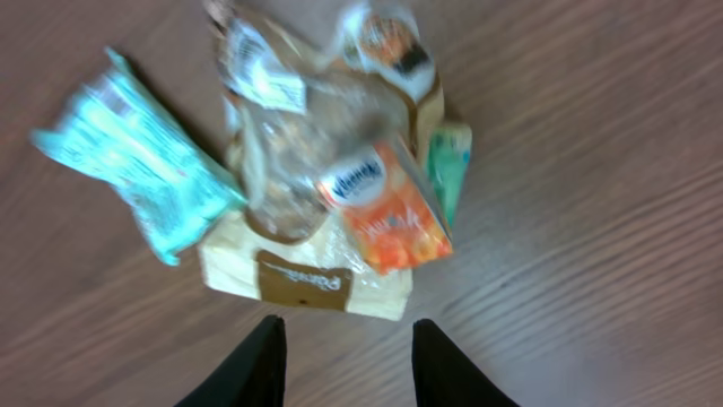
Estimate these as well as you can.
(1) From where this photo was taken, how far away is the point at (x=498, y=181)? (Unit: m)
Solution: 0.250
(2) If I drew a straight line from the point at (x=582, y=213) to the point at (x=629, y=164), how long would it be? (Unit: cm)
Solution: 4.3
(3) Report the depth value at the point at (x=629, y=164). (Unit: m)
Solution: 0.241
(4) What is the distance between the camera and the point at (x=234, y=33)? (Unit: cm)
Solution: 19.9
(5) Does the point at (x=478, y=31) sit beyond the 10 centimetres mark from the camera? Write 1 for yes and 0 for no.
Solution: 1
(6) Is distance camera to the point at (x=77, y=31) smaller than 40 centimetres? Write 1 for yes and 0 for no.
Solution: 1
